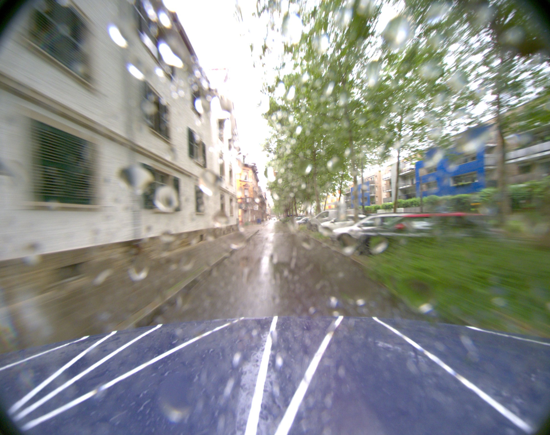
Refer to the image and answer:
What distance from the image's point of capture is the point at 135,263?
5.79 m

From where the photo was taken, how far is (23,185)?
3414 mm

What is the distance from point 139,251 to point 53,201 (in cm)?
260

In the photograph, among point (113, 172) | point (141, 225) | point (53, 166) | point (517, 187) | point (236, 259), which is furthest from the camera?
point (517, 187)

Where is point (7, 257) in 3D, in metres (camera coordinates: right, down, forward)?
(-4.48, 0.62, 3.23)

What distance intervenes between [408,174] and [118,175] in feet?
155

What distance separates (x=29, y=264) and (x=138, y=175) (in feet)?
11.9

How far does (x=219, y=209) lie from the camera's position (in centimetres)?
1454

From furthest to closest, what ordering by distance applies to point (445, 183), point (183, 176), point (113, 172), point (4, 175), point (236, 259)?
point (445, 183) > point (183, 176) > point (236, 259) > point (113, 172) > point (4, 175)

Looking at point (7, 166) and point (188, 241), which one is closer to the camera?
point (7, 166)

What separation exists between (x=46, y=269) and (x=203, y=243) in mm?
8003

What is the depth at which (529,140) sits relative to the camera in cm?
2074

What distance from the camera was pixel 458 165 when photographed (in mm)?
27065

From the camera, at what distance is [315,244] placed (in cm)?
1000

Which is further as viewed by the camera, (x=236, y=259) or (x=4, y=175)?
(x=236, y=259)

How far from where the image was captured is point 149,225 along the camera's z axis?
22.5 ft

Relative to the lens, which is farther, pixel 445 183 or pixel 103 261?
pixel 445 183

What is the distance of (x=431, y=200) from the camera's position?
1090 inches

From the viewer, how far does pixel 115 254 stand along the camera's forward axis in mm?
5296

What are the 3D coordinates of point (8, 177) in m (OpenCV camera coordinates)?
(-4.52, -0.71, 3.26)

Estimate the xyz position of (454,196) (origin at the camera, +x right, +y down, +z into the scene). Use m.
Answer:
(22.57, -2.95, 24.40)

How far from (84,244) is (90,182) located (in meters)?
1.48

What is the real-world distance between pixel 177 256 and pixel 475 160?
35236 mm
